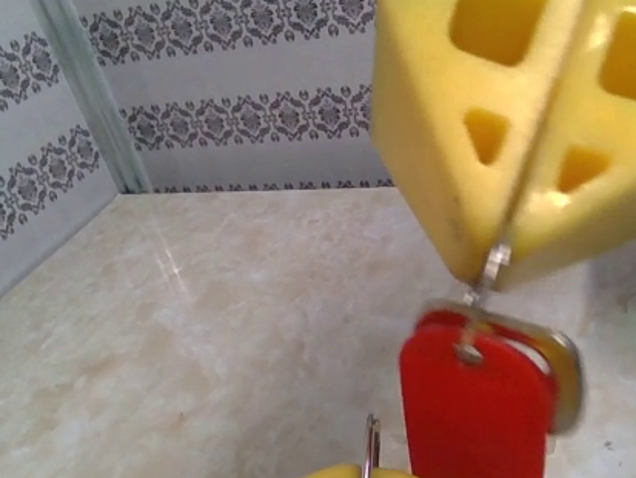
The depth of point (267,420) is 18.6in.
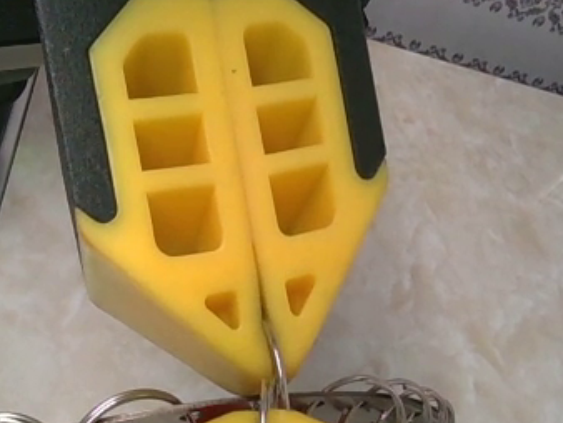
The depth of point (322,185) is 4.3in.
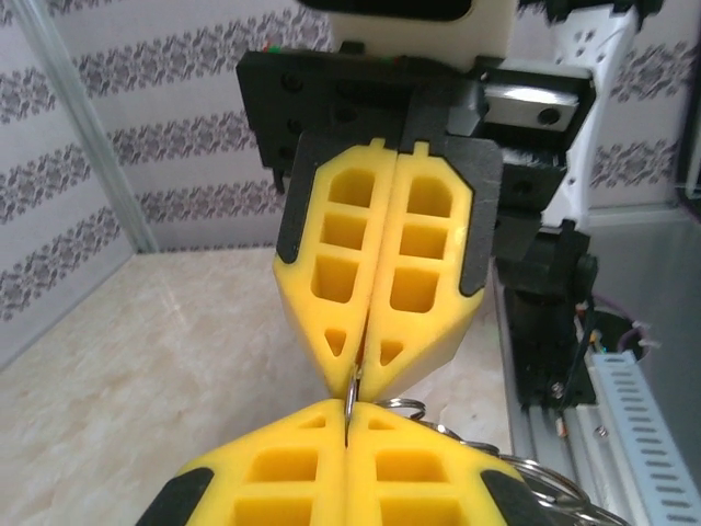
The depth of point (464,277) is 3.9in.
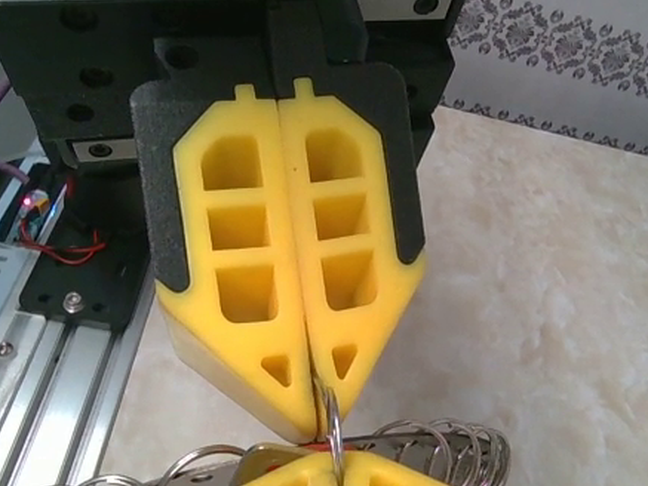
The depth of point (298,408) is 4.1in.
